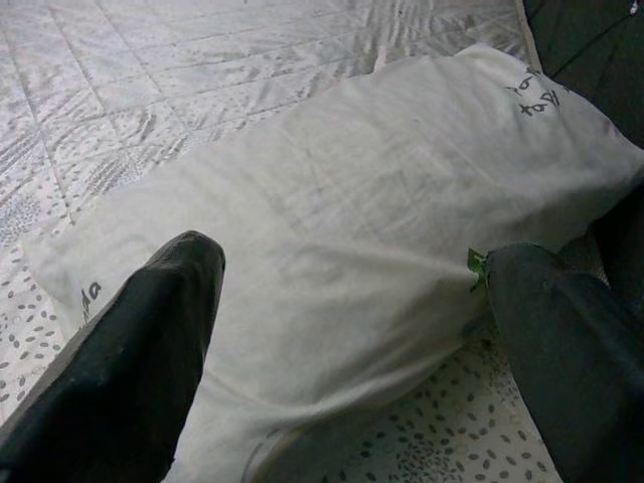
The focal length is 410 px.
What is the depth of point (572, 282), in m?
0.07
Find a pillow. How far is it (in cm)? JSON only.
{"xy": [345, 208], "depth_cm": 33.2}
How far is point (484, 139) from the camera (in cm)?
39.7
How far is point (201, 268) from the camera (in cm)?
8.7
